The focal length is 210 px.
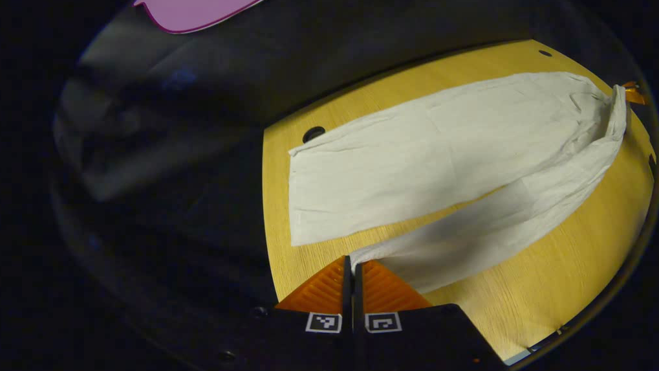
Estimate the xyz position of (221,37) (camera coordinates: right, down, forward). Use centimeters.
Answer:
(-25.9, -36.1, 29.8)

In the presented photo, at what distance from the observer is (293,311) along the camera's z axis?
74 millimetres

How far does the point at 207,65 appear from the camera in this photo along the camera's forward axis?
350 mm

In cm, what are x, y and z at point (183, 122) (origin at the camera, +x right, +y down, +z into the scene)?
(-41.2, -18.3, 44.3)

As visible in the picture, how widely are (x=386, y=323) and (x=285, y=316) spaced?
4.1 cm

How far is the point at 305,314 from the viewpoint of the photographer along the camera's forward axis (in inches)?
2.83

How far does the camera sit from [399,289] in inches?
3.78

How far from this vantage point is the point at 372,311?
7.9 cm

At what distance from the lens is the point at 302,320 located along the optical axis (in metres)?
0.067

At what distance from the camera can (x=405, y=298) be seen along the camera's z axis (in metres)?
0.086

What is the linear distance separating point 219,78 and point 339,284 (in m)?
0.536

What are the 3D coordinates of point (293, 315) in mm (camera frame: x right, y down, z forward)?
(-17, 62, 70)

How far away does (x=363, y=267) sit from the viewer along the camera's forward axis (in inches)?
4.98

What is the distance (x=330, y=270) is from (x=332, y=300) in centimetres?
3.4

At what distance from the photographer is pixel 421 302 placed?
0.080 m
